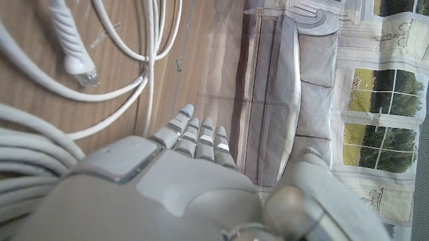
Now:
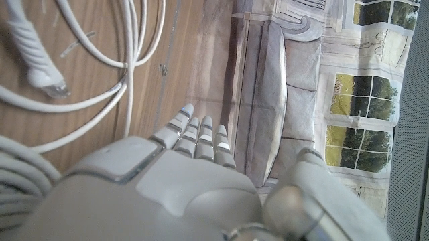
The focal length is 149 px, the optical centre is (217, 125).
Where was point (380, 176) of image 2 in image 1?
[404, 177]
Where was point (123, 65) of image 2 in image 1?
[144, 58]
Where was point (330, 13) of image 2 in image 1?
[347, 5]
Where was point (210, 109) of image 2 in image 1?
[221, 107]
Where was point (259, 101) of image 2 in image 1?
[272, 98]
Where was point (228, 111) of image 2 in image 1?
[240, 109]
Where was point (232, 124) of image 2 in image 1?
[244, 121]
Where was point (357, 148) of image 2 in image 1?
[378, 147]
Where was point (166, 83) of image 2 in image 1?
[180, 80]
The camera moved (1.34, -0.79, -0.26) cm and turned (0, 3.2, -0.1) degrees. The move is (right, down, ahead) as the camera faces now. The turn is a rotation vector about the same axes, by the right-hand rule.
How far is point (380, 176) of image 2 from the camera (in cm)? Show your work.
Same point in image 1: (404, 177)
Lens distortion: small
Without the rotation = (404, 177) rotated by (0, -3.2, 0.1) degrees = (384, 174)
Shift in x = 384 - 380 = 4 px, too small to triangulate
Depth by eye: about 58.7 cm
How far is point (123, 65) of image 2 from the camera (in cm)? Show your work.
Same point in image 1: (144, 58)
Lens distortion: small, but non-square pixels can throw off triangulation
Depth by eye: about 16.5 cm
